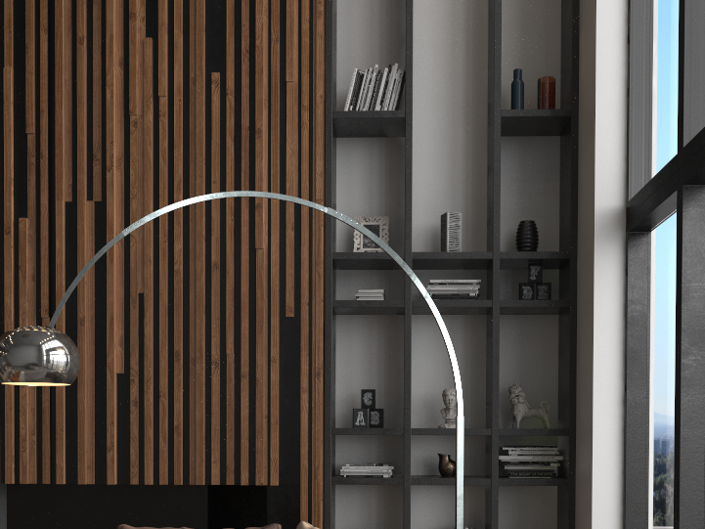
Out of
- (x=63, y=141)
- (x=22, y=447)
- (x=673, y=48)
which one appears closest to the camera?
(x=673, y=48)

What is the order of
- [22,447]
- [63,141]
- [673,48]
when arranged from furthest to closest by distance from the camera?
[63,141], [22,447], [673,48]

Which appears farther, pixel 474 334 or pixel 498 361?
pixel 474 334

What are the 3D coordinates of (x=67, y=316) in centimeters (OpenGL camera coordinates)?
(-163, -30, -497)

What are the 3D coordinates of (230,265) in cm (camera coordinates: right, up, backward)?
(-69, -1, -496)

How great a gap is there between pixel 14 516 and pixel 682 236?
13.7ft

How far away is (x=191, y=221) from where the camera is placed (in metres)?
5.02

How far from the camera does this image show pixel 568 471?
15.7 ft

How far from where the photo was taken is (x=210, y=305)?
494 cm

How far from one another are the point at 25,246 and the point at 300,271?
1.57 metres

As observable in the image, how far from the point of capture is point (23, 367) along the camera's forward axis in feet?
10.3

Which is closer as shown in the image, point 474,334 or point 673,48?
point 673,48

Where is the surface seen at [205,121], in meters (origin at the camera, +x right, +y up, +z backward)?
(-0.83, 0.78, -5.14)

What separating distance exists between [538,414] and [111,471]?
2.51 meters

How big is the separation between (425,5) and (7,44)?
248cm

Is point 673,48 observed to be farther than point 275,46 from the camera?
No

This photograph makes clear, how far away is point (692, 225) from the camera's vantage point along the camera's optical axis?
371 cm

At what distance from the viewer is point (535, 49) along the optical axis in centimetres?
562

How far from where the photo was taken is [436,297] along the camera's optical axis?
511 centimetres

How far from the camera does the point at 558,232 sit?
541cm

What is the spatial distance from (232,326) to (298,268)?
19.6 inches

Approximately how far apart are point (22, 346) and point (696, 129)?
9.40ft

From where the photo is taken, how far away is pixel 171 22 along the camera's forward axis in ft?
17.2
